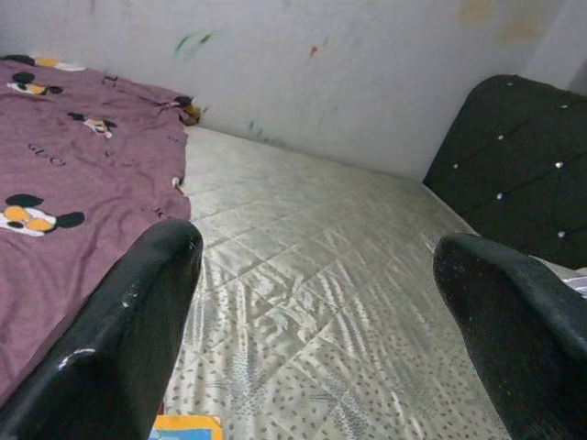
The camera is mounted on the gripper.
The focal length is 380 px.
Is the gap between the camera and the spot at pixel (124, 215) smaller than 47 centimeters? Reply YES or NO. NO.
Is the gap between the camera and the spot at pixel (234, 30) smaller than 74 centimeters? Reply YES or NO. NO.
Is the gap between the camera and the spot at pixel (370, 250) smaller than 170 centimeters? Reply YES or NO. YES.
Is the gap between the camera and the spot at pixel (299, 262) smaller than 100 centimeters? Reply YES or NO. YES.
